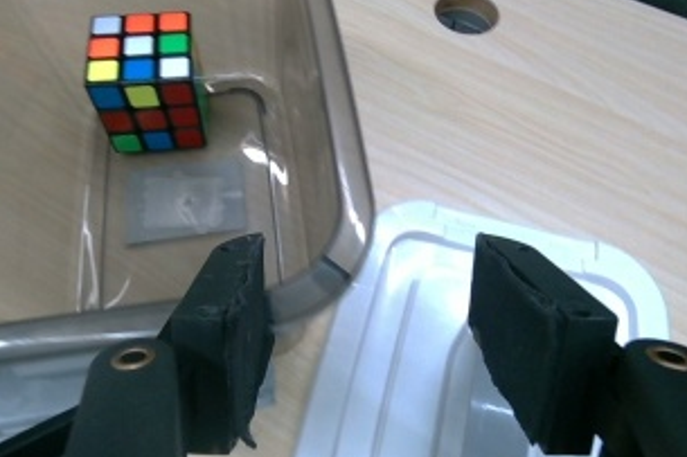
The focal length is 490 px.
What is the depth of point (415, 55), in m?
0.353
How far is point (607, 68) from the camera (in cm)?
35.1
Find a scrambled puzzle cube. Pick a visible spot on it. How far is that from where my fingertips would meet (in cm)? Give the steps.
Where the fingertips would meet: pixel (364, 266), depth ~ 11.2 cm
Scrambled puzzle cube: pixel (145, 91), depth ~ 26.0 cm
Ahead = object depth - fingertip depth = 26.0 - 11.2 = 14.8 cm
Right of the fingertips ~ -10.5 cm
Down from the fingertips ~ -8.5 cm
Total distance = sqrt(ahead**2 + right**2 + down**2) = sqrt(14.8**2 + (-10.5)**2 + (-8.5)**2) = 20.0 cm
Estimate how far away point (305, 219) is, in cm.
28.1
